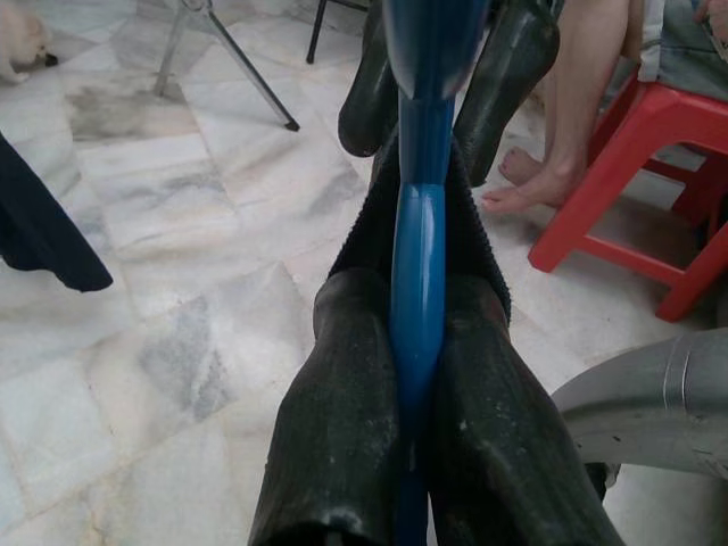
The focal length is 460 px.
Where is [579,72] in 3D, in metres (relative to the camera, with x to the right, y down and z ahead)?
(0.382, -0.370, 0.811)

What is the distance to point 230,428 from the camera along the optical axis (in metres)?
0.796

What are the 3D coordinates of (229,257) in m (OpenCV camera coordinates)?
(-0.296, -0.045, 0.987)

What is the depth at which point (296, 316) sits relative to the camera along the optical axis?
926mm

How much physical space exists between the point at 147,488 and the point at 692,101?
1.048 meters

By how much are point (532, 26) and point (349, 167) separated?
3.435ft

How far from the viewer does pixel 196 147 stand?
1161mm

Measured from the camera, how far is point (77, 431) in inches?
30.57

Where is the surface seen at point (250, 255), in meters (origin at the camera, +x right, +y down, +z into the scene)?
(-0.250, -0.050, 0.993)

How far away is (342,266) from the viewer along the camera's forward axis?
3.98 inches

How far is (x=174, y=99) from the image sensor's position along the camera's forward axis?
125.8cm

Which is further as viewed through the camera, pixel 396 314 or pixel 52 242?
pixel 52 242

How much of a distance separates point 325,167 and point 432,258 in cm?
111.3

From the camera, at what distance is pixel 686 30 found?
0.679 m

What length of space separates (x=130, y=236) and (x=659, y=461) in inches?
40.14

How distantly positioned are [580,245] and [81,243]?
0.927 m

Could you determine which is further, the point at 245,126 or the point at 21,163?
the point at 245,126

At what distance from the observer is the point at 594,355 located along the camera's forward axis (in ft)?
3.003

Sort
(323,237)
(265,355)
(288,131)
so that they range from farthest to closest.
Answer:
(288,131) > (323,237) > (265,355)

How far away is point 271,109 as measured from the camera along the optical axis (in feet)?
4.107

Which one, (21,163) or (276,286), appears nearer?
(21,163)

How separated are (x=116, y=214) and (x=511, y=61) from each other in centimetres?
109.5

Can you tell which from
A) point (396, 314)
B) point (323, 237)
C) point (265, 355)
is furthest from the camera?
point (323, 237)
